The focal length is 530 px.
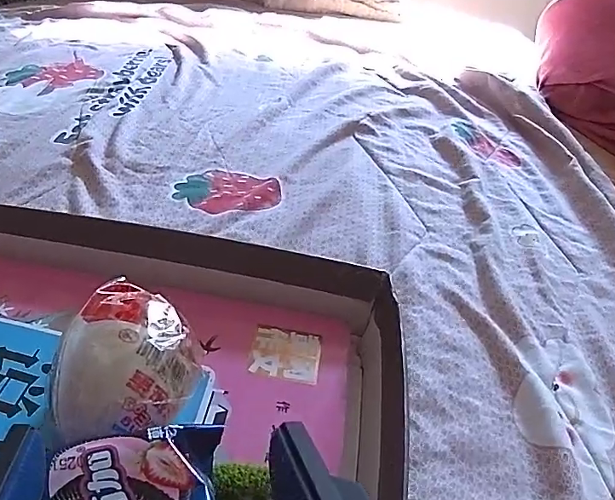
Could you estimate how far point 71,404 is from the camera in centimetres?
14.3

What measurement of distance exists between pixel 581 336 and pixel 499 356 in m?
0.074

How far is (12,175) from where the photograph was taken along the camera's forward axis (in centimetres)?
33.0

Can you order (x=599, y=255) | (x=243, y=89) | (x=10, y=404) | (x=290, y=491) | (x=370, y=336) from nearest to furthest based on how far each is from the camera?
1. (x=290, y=491)
2. (x=10, y=404)
3. (x=370, y=336)
4. (x=599, y=255)
5. (x=243, y=89)

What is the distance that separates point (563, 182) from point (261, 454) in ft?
1.327

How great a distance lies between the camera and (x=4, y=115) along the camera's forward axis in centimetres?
40.7

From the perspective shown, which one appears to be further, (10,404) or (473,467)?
(473,467)

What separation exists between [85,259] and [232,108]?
25.7 cm

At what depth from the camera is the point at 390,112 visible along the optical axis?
50.2 centimetres

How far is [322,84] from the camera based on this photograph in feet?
1.788

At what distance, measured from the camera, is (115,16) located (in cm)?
72.9

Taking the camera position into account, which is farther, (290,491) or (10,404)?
(10,404)

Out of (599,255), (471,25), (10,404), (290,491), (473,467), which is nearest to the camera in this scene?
(290,491)

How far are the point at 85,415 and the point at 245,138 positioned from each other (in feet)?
1.041

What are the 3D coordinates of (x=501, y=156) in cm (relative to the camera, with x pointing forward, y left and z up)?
(47.7, -19.1, 9.1)

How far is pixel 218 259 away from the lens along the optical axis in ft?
0.846

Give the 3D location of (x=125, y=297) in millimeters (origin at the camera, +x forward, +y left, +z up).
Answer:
(173, 63, -16)

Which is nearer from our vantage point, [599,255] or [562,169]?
[599,255]

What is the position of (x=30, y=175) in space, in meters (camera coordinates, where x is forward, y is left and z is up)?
(0.334, 0.195, 0.057)

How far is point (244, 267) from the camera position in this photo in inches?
10.15

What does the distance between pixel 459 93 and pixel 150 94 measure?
14.18 inches

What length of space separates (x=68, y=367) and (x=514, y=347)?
221 millimetres

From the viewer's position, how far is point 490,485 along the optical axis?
0.195 m
